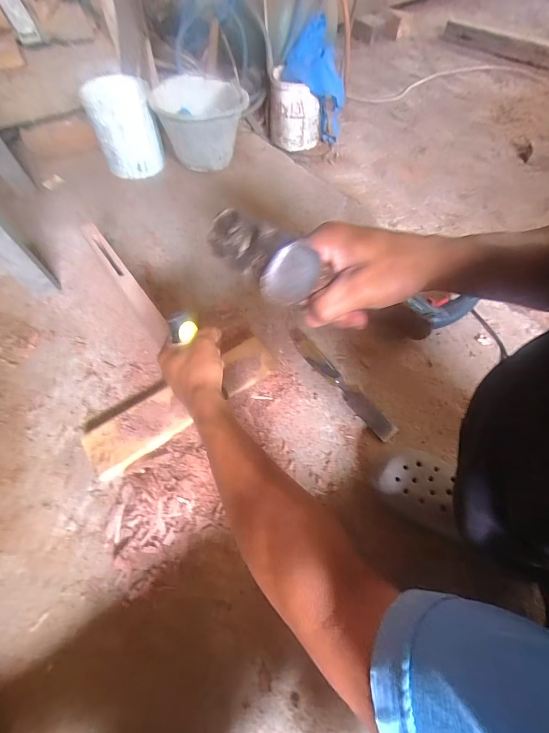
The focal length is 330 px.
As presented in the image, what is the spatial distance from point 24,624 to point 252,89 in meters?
1.750

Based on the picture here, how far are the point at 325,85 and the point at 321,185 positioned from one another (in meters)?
0.336

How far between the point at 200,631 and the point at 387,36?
2660mm

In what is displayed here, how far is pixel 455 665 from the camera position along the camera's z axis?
0.465 feet

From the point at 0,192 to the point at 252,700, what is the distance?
1.271 metres

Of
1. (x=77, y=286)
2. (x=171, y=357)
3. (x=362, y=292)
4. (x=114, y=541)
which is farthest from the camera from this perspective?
(x=77, y=286)

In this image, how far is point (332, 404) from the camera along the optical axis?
62.7 centimetres

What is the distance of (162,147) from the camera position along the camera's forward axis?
99.4 centimetres

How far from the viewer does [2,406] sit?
2.042ft

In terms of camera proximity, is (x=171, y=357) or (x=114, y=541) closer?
(x=171, y=357)

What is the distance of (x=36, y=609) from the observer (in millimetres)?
466

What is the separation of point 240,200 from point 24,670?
1029 mm

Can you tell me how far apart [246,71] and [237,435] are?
4.988 feet

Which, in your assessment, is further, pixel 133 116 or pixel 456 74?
pixel 456 74

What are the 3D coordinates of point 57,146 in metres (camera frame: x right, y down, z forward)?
(-0.699, -0.705, 1.058)

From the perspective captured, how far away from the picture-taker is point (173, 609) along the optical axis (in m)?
0.463

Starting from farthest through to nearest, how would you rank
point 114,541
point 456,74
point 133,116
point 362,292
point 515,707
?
1. point 456,74
2. point 133,116
3. point 114,541
4. point 362,292
5. point 515,707

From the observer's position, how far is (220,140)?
94.7cm

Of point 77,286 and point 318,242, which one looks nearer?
point 318,242

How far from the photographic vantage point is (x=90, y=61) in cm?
95.8

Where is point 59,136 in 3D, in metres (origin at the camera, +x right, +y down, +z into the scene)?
(-0.681, -0.726, 1.041)

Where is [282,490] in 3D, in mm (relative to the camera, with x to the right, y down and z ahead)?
(7, 98, 262)

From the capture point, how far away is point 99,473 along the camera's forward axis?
535 millimetres
